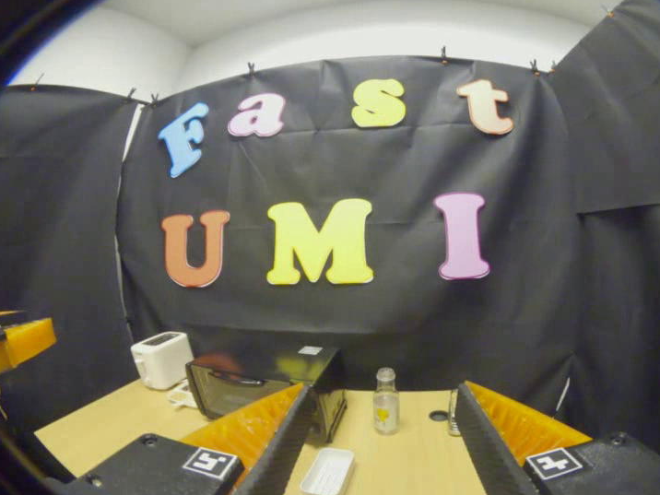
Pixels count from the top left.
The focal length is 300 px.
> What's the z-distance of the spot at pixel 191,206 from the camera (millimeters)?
1096 mm
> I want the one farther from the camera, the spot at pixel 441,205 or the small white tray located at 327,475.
the spot at pixel 441,205
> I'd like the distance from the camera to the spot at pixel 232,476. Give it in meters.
0.058 m
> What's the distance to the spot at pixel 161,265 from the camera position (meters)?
1.117 m
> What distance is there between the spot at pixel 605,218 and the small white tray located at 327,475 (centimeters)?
101.2 cm
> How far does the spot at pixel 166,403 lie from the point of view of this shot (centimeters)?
69.3 cm
